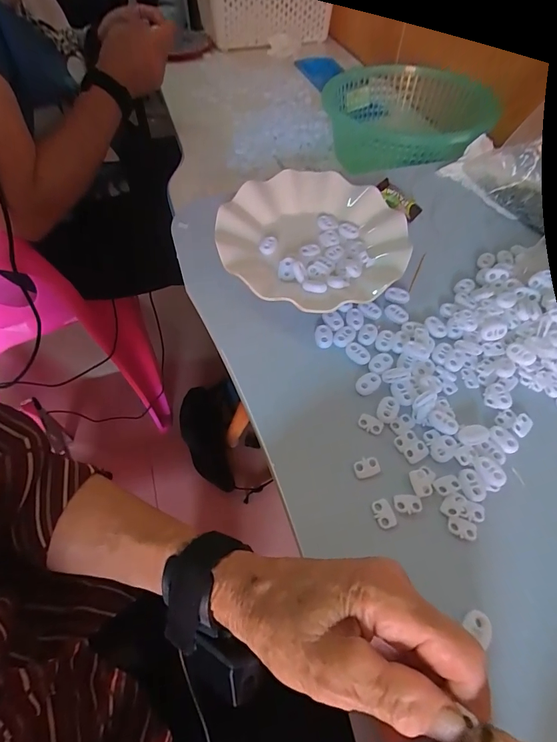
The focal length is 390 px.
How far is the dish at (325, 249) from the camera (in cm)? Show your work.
Edge pixels: (215, 243), (411, 243)
Physical span ≈ 18.7 cm
Apparent span = 411 - 215 = 196 px
Depth = focal length * physical span / apparent span = 390 * 18.7 / 196 = 37.2 cm
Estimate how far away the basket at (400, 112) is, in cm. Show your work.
Edge pixels: (330, 123), (499, 102)
Physical span ≈ 23.8 cm
Apparent span = sqrt((499 - 330)^2 + (123 - 102)^2) = 170 px
Depth = focal length * physical span / apparent span = 390 * 23.8 / 170 = 54.6 cm
